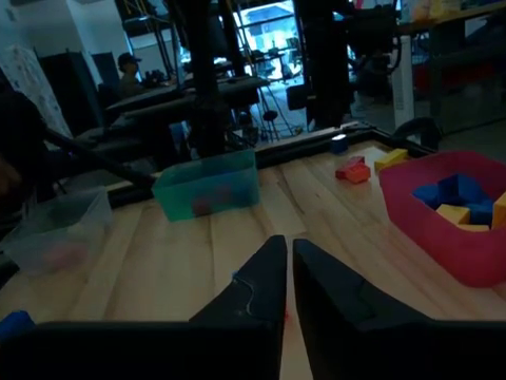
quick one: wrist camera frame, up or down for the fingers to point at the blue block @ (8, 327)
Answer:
down
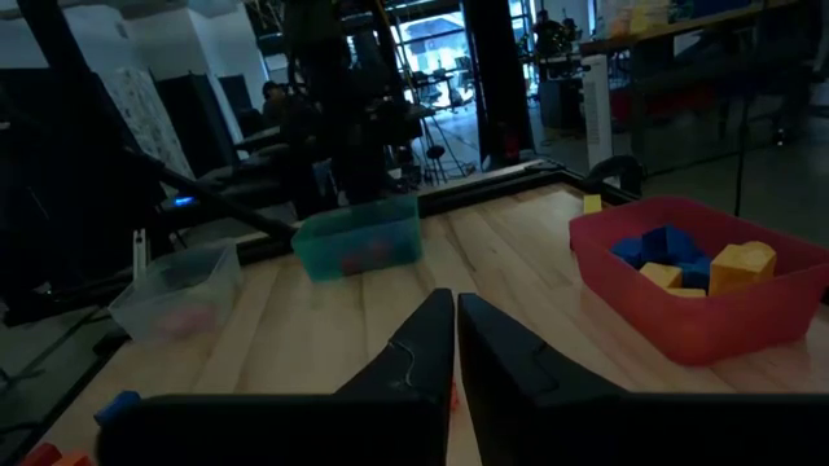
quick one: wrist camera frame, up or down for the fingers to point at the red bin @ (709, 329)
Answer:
down
